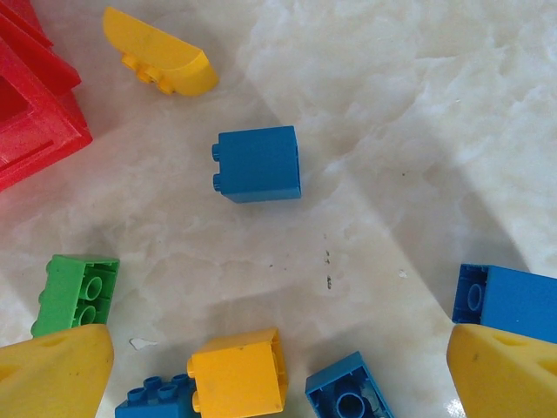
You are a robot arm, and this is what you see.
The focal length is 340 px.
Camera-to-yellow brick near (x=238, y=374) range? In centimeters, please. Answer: 15.8 cm
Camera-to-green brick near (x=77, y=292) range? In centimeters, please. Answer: 17.1 cm
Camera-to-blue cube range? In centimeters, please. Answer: 16.9 cm
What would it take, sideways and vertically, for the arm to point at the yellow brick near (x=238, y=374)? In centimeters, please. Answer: left by 1.9 cm, down by 6.4 cm
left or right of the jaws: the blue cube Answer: left
